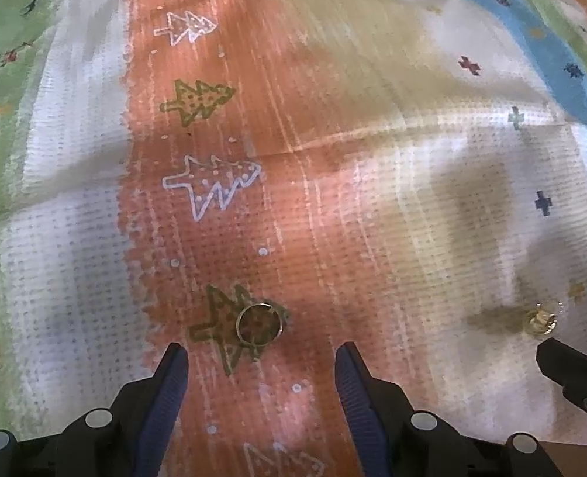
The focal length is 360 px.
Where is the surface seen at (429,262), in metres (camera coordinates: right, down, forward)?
(0.066, 0.011, 0.165)

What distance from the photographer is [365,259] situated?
6.39 inches

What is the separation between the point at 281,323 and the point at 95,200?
10.0 centimetres

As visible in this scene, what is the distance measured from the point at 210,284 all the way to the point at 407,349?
92 millimetres

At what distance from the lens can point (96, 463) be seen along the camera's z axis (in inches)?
2.19

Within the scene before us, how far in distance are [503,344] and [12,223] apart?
249 mm

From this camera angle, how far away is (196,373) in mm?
134

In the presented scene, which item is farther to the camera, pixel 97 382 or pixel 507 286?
pixel 507 286

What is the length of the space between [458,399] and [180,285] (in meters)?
0.14

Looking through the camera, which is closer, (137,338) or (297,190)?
(137,338)

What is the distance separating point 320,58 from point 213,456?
21.6cm

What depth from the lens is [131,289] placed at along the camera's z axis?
14.1 centimetres

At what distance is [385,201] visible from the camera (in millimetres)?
173

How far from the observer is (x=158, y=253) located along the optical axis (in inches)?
5.80

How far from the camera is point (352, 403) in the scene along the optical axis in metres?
0.10

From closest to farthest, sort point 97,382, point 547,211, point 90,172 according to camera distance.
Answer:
point 97,382, point 90,172, point 547,211

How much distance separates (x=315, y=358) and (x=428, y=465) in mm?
86

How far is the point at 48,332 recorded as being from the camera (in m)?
0.13

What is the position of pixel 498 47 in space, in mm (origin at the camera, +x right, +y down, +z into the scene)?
(171, -158, 230)

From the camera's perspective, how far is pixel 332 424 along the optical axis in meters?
0.14

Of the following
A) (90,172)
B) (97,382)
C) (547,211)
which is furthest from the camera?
(547,211)

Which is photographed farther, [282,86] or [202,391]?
[282,86]

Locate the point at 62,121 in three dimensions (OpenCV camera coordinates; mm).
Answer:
(-133, -72, 170)
